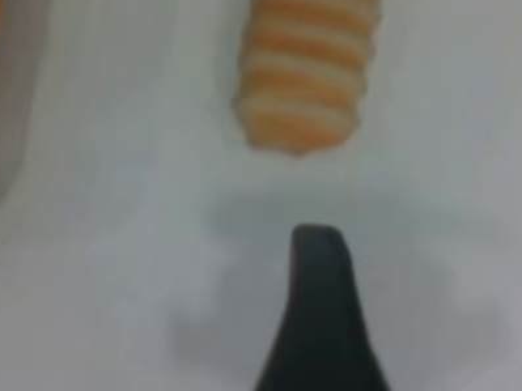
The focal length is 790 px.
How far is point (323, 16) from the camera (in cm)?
37.2
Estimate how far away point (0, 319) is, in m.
0.378
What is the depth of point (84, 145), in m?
0.396
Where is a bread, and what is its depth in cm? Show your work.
Position in the image: (317, 13)
Edges: (250, 0), (379, 22)
Span in the image = sqrt((379 - 250)^2 + (22 - 0)^2) = 131 px
Actual span ≈ 6.3 cm
Distance from the camera = focal length * actual span / span in the image = 790 * 6.3 / 131 = 38.0 cm
